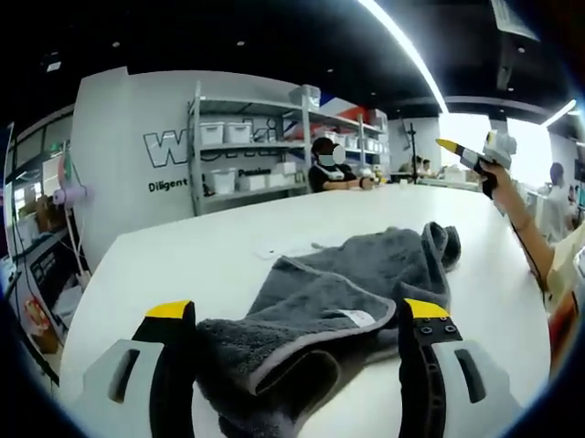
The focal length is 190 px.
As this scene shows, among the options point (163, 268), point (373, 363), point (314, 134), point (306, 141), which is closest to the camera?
point (373, 363)

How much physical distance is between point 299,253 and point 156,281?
32.1 cm

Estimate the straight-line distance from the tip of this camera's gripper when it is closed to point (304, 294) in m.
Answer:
0.102

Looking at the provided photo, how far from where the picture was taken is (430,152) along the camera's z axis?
5001 mm

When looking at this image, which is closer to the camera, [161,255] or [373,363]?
[373,363]

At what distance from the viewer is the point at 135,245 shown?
1.625 feet

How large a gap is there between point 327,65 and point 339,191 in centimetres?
271.6

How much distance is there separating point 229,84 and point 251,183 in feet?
5.547

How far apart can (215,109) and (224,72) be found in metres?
0.859

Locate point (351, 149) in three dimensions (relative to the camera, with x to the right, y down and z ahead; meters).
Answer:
(1.072, -1.342, 3.457)

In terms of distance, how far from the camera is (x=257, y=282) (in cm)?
32.2

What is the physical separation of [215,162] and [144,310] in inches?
100.71

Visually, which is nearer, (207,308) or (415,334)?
(415,334)

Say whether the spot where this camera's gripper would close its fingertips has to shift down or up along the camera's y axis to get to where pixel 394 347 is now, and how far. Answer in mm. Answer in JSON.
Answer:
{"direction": "down", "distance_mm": 88}

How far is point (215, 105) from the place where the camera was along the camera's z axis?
6.201 ft

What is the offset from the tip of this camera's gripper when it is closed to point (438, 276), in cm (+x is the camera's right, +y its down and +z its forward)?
(18.5, 2.2, 6.6)

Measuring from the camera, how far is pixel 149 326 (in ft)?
0.215

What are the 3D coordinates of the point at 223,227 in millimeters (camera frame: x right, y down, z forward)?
(-255, 31, 654)

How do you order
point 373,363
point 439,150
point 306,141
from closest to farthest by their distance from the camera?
point 373,363
point 306,141
point 439,150

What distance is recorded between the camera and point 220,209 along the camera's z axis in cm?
257.0

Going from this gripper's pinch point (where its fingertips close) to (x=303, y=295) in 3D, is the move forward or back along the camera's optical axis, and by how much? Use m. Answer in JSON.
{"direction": "forward", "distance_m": 0.093}

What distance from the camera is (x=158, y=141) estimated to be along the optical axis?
1.858 m

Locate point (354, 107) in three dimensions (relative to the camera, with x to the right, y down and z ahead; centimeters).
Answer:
(154.4, -295.1, 434.6)

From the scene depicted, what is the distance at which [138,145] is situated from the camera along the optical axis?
1.670 metres

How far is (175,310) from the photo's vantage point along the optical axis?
0.082m

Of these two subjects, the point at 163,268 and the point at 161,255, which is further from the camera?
the point at 161,255

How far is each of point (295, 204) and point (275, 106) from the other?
6.510 ft
